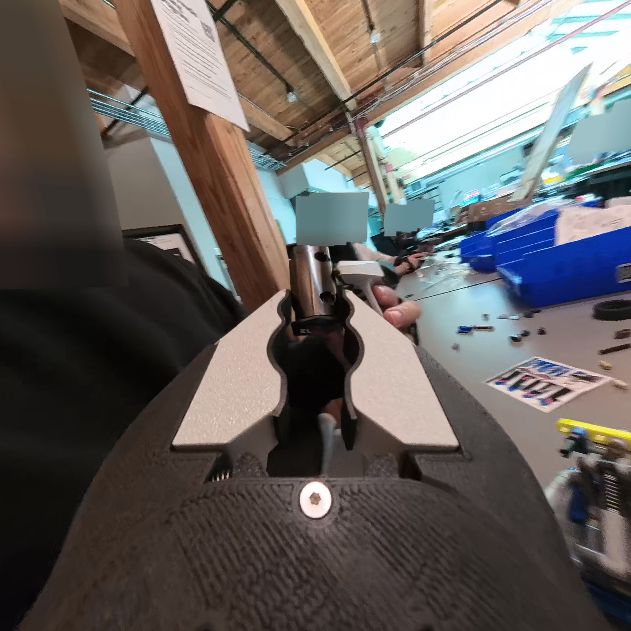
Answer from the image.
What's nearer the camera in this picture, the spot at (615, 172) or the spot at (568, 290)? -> the spot at (568, 290)
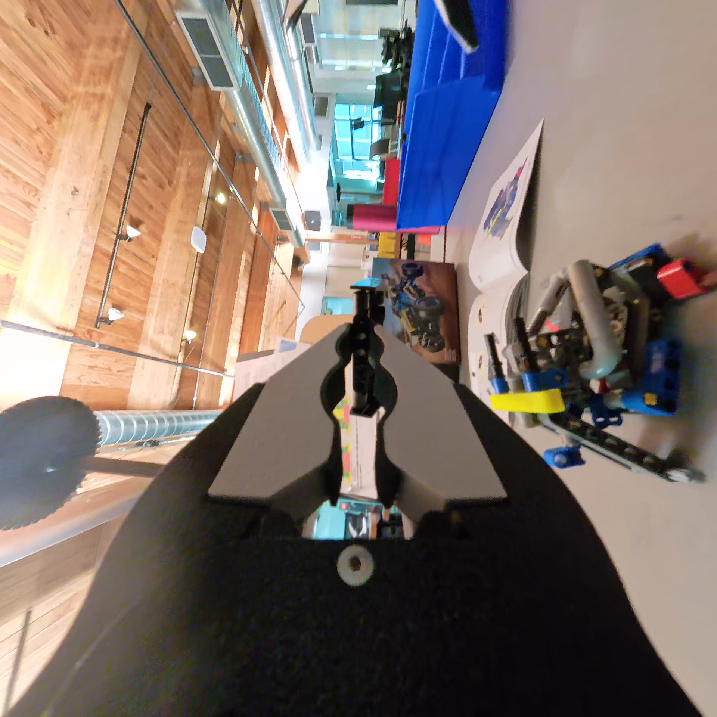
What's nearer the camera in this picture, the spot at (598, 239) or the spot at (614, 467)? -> the spot at (614, 467)
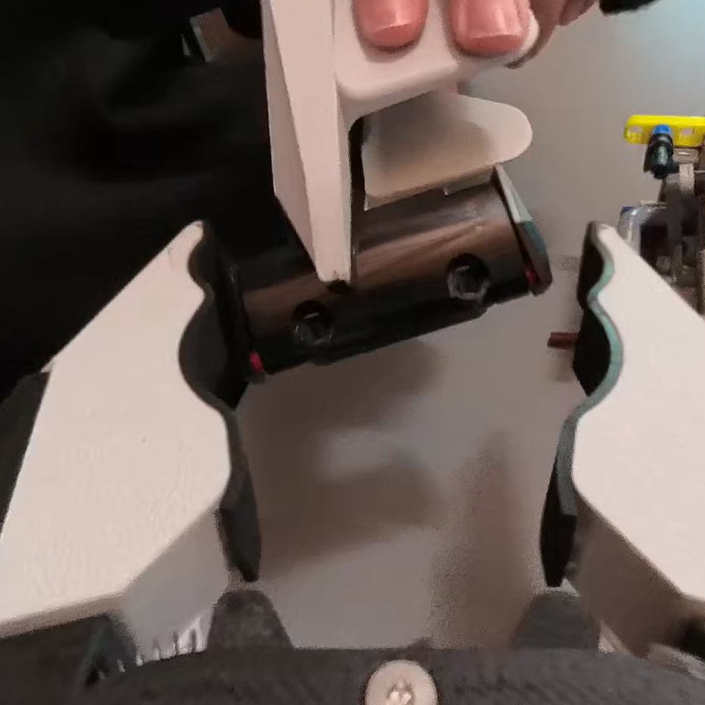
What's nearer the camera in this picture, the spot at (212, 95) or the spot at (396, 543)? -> the spot at (396, 543)
